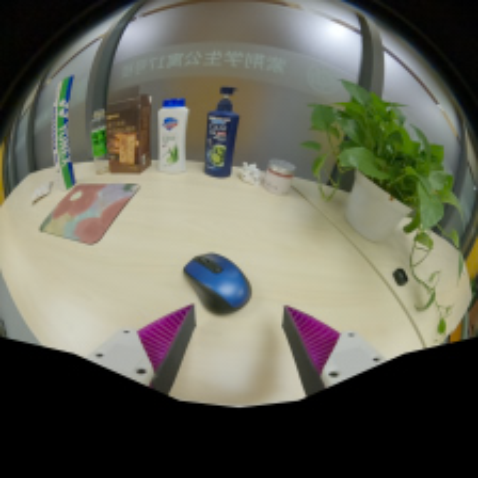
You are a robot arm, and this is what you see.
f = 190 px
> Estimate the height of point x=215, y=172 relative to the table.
Measured up from the table, point x=215, y=172 is at 1.7cm.
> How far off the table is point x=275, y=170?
Relative to the table, the height of point x=275, y=170 is 5.9cm.
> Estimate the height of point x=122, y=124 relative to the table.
Point x=122, y=124 is 15.1cm above the table.
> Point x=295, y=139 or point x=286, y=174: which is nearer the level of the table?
Of point x=295, y=139 and point x=286, y=174, point x=286, y=174 is lower.
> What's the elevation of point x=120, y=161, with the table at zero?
Measured up from the table, point x=120, y=161 is at 3.9cm.
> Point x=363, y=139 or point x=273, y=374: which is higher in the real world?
Of point x=363, y=139 and point x=273, y=374, point x=363, y=139 is higher.
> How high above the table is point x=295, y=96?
Point x=295, y=96 is 26.5cm above the table.
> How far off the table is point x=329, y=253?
Point x=329, y=253 is 0.0cm above the table.
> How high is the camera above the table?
The camera is 21.1cm above the table.
